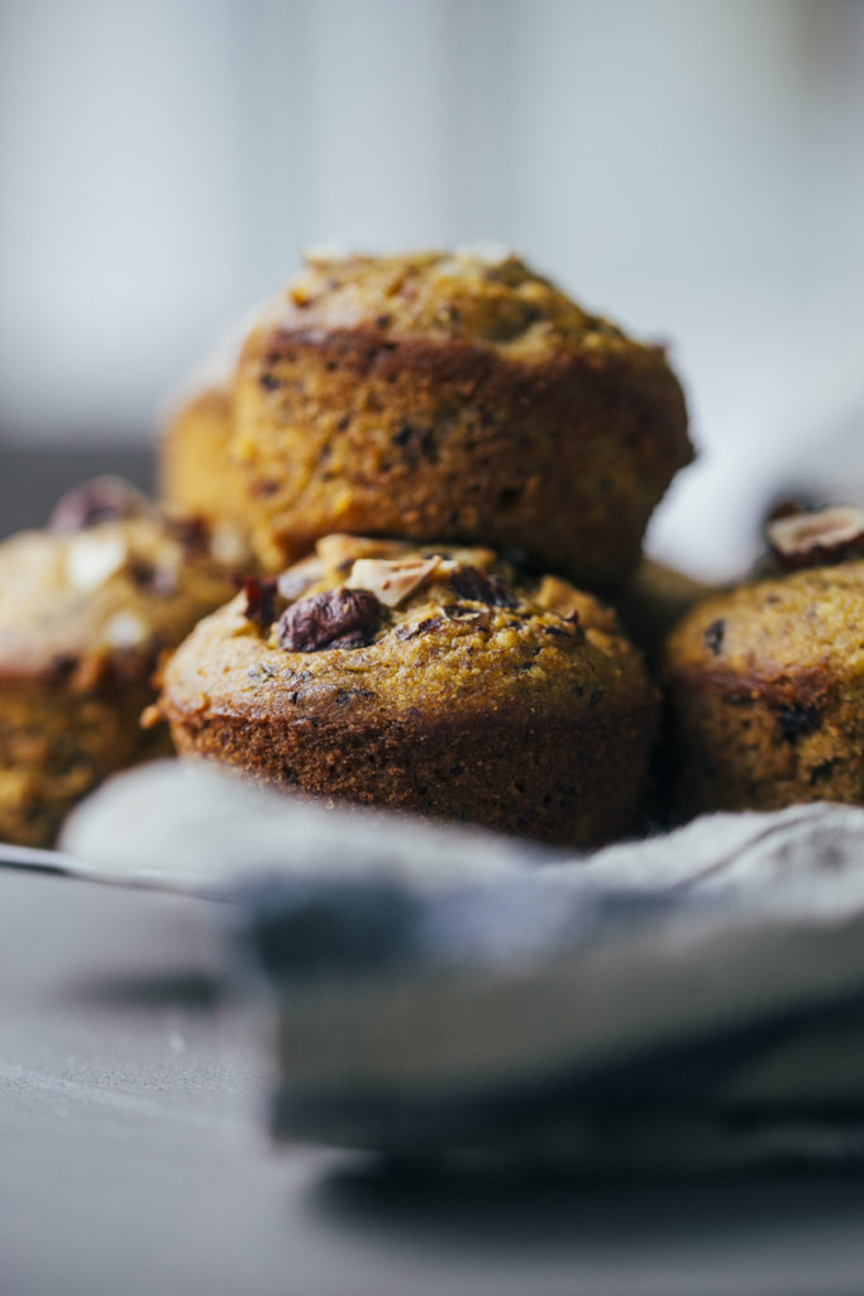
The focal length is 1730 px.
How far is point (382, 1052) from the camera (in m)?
0.185
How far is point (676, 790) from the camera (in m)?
0.257
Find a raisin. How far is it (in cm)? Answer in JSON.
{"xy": [98, 504], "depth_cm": 31.1}
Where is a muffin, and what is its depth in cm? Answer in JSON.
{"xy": [421, 691], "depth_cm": 22.5}
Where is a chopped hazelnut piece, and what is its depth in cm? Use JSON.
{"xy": [356, 549], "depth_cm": 24.4}
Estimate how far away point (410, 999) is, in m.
0.184
